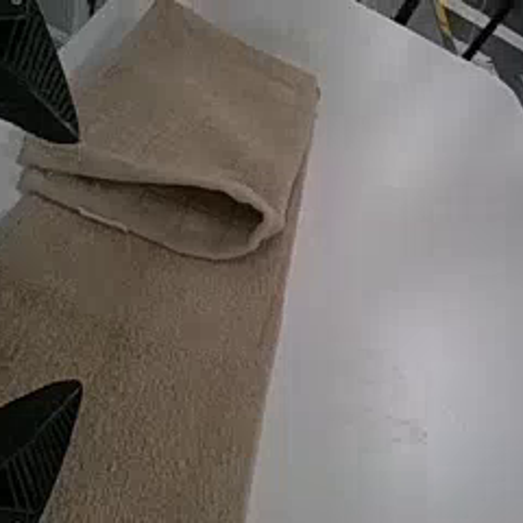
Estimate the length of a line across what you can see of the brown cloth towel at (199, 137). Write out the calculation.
Real span ≈ 17.3 cm
Opposite edges: (77, 87), (295, 177)
Span in the image = sqrt((295 - 77)^2 + (177 - 87)^2) = 236 px
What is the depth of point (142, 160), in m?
0.315
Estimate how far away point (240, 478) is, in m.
0.217
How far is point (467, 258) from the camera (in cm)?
42.5
